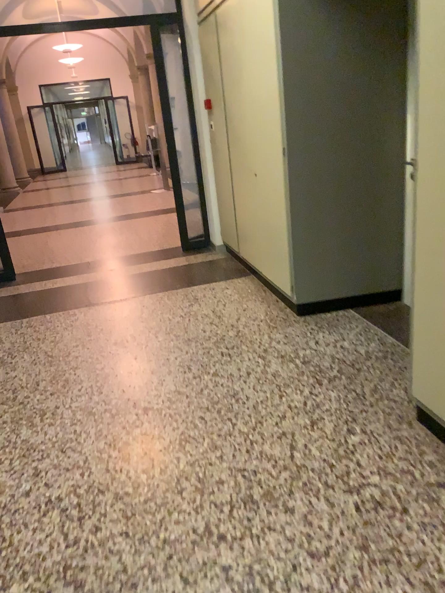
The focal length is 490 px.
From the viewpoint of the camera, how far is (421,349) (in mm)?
2014

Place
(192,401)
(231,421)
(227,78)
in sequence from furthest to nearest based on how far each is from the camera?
(227,78), (192,401), (231,421)

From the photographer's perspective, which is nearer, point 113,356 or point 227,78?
point 113,356

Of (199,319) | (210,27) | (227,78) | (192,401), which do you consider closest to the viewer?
(192,401)

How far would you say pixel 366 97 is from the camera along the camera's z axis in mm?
3041

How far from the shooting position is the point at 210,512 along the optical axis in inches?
74.4

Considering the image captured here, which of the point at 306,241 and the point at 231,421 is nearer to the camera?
the point at 231,421

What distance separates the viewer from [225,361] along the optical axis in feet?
9.90

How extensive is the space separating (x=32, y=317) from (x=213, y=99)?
2520 mm

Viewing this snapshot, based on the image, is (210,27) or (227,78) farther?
(210,27)

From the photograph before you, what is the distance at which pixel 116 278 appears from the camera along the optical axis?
476 cm

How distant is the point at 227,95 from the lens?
13.3 ft

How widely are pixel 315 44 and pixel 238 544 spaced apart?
2674 mm

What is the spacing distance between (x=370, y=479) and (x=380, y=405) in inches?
20.5

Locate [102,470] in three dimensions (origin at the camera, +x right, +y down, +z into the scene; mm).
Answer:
(-533, 805, 2193)

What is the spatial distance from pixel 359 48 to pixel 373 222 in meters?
1.08

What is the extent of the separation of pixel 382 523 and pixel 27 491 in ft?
4.78

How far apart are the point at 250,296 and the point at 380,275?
105 centimetres

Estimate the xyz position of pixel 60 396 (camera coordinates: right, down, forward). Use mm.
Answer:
(-937, 617, 2854)

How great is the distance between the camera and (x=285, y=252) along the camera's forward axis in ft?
11.1

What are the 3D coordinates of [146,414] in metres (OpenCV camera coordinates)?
(-0.39, 0.65, 2.56)

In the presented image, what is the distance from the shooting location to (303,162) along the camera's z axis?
3.13 metres

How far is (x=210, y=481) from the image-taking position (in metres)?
2.04
